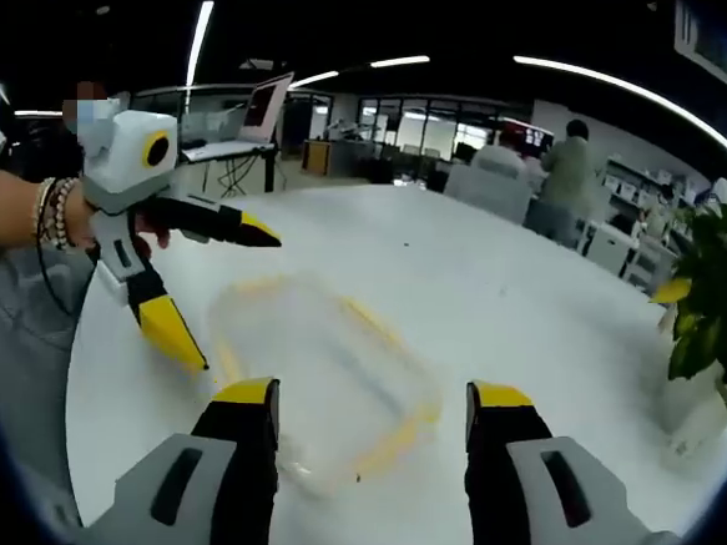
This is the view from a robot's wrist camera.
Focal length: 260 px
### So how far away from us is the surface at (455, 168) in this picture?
1.31 m

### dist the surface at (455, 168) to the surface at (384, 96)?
5.22 m

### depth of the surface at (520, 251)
0.60 m

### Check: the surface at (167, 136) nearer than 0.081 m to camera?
no

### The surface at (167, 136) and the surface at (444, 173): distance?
4.78 m

